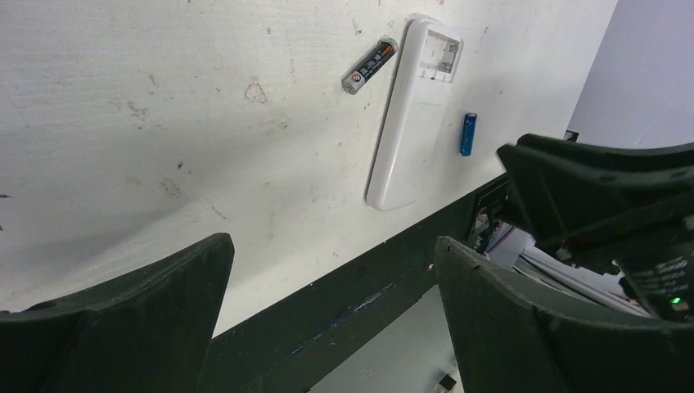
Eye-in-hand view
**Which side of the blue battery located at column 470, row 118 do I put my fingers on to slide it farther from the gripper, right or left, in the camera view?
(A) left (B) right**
A

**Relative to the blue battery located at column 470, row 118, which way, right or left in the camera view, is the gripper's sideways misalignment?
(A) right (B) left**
B

